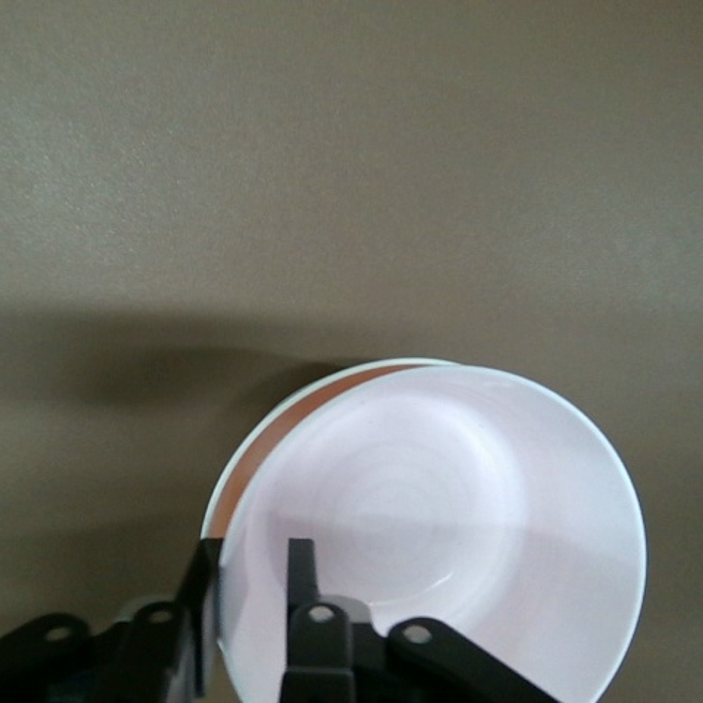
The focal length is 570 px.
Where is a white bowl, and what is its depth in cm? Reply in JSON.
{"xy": [462, 498], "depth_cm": 20.0}
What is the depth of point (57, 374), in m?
0.178
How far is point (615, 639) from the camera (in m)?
0.168
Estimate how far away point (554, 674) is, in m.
0.175
